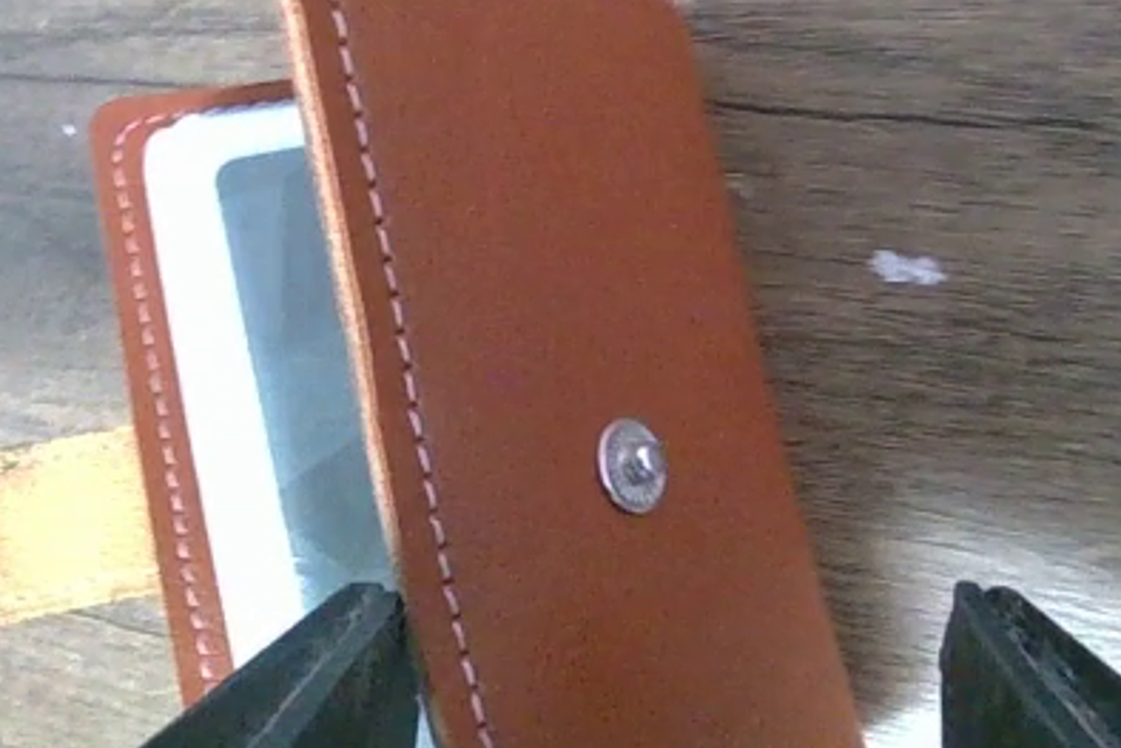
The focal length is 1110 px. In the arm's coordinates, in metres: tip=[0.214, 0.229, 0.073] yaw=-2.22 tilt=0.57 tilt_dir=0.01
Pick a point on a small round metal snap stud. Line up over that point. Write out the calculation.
Small round metal snap stud: at (635, 465)
Where the gripper would land: (812, 539)
Gap right in the image ≈ -0.011 m
Gap up in the image ≈ 0.013 m
Image right, in the arm's axes = (cos(yaw), sin(yaw)) = (cos(-2.22), sin(-2.22)) = (-0.605, -0.797)
Image up, in the arm's axes = (-sin(yaw), cos(yaw)) = (0.797, -0.605)
Move = gap right × image right + gap up × image up = -0.011 × (-0.605, -0.797) + 0.013 × (0.797, -0.605) = (0.017, 0.001) m
New position = tip + move = (0.214, 0.229) + (0.017, 0.001) = (0.231, 0.230) m
Distance to move = √(0.017² + 0.001²) = 0.017 m
Lined up before the move (within 0.02 m)? 0.017 < 0.02, so yes
